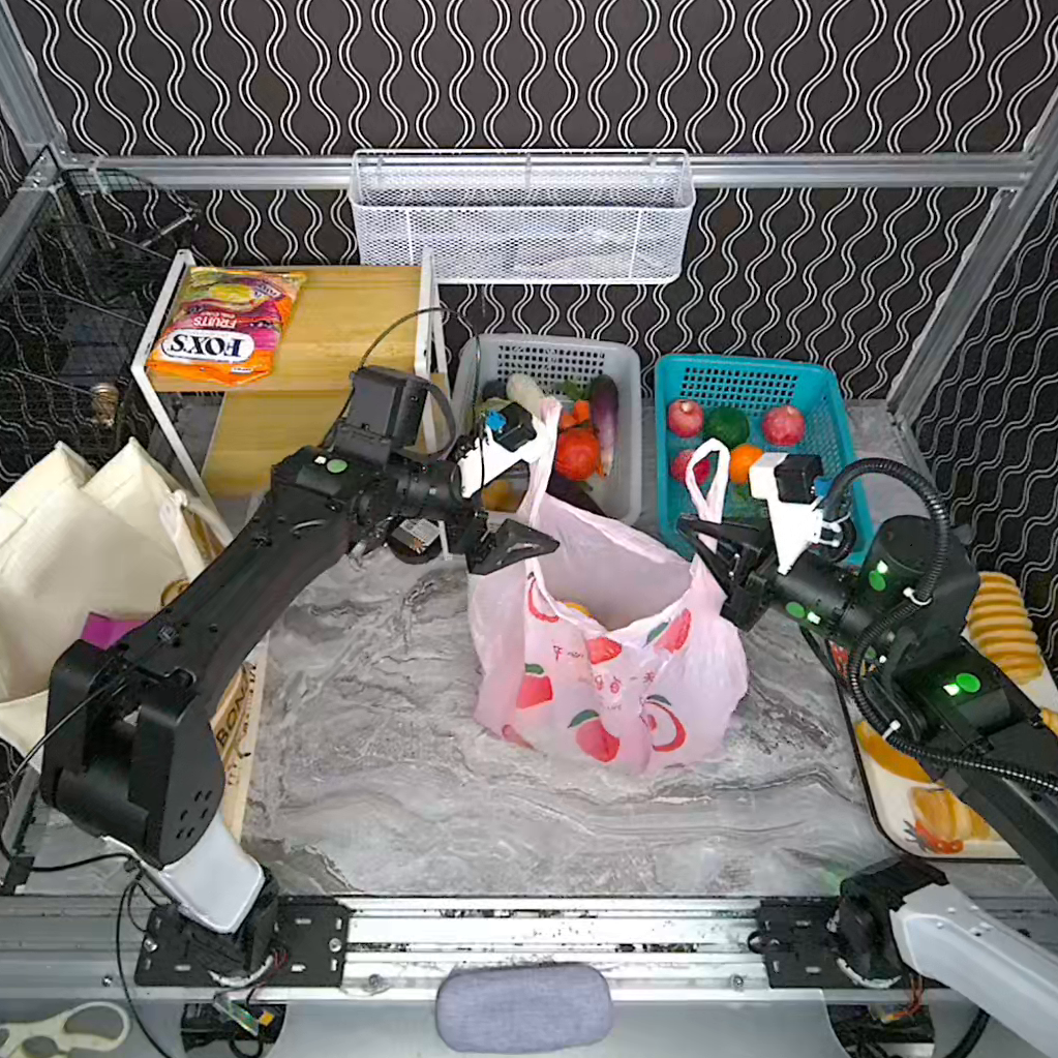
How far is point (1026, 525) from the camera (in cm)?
97.1
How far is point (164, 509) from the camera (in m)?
0.74
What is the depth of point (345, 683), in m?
0.93
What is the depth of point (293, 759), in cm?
87.7
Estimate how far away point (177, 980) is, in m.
0.74
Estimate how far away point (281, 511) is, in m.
0.57
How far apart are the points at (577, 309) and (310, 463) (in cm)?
64.9
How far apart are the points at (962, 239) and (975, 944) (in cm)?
86.2
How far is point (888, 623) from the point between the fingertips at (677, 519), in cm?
20.0
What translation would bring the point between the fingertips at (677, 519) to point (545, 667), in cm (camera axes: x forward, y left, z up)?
8.8, 11.4, -15.4
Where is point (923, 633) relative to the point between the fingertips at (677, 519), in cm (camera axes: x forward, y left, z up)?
-15.9, -13.3, -7.2
